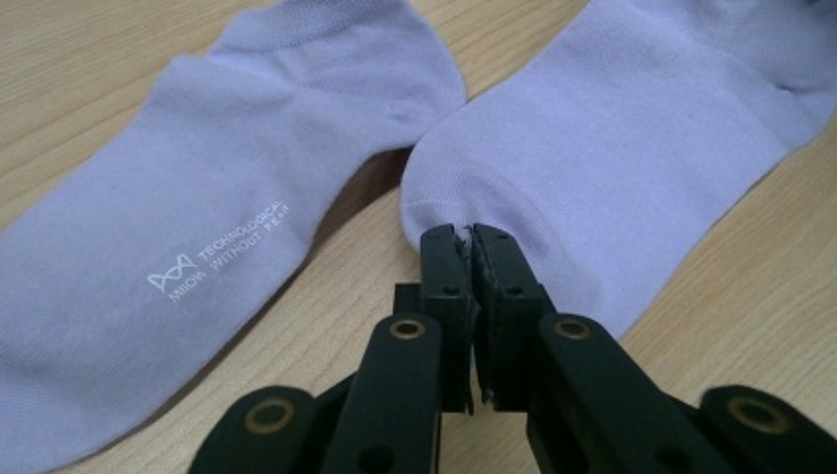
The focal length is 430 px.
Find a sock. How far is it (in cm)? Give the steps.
Position in the image: (603, 155)
Edge pixels: (547, 48), (720, 216)
Size in the image = √((720 - 547)² + (216 - 48)²) = 241 px
Actual size ≈ 8.1 cm
Distance from the camera = focal length × actual size / size in the image = 430 × 8.1 / 241 = 14.5 cm
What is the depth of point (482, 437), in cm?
11.7
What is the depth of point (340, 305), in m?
0.128
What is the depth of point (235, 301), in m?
0.123
